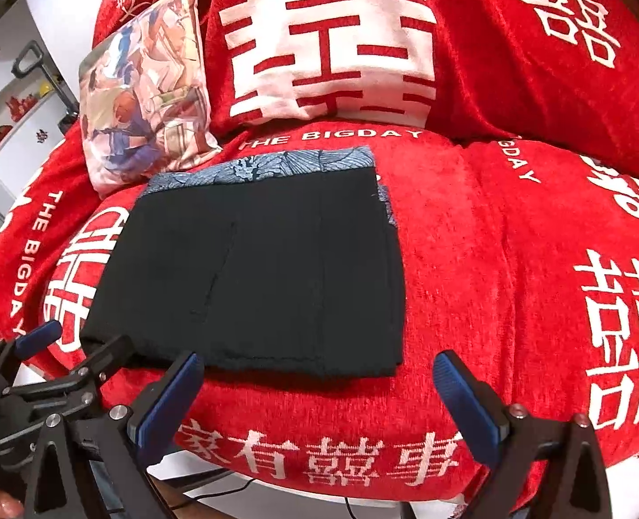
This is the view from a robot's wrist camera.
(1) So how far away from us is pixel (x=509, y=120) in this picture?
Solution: Approximately 357 millimetres
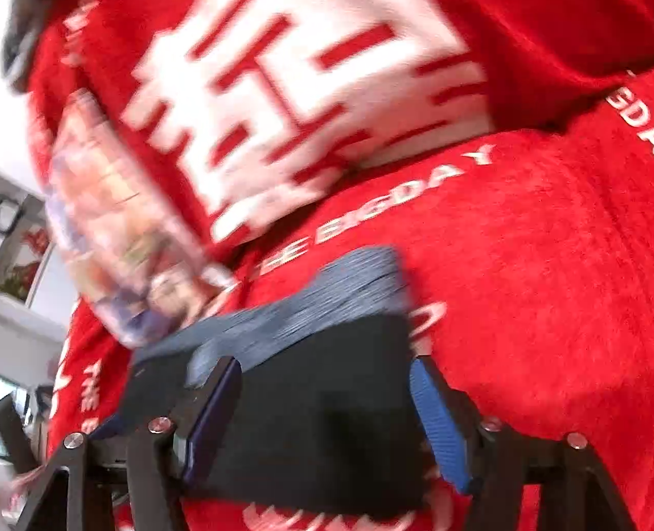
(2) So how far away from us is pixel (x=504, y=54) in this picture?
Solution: Approximately 192 millimetres
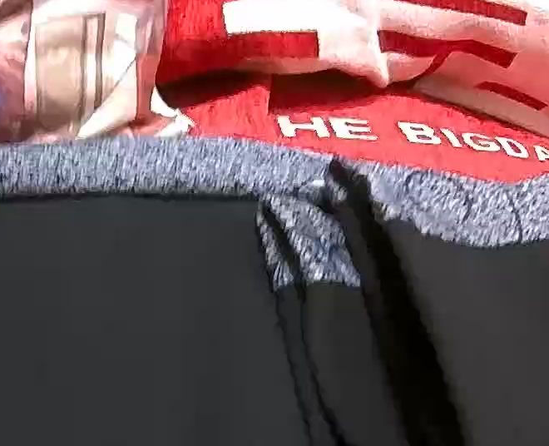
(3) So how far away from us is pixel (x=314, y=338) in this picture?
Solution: Approximately 166 millimetres
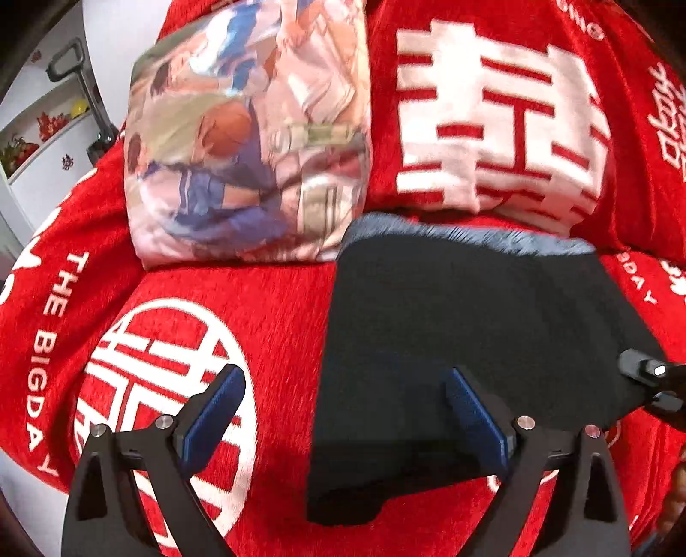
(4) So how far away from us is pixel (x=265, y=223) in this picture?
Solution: Approximately 260 millimetres
